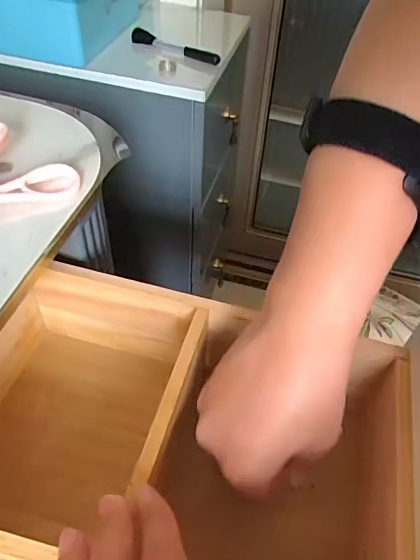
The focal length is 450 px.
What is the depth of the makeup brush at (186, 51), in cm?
56.2
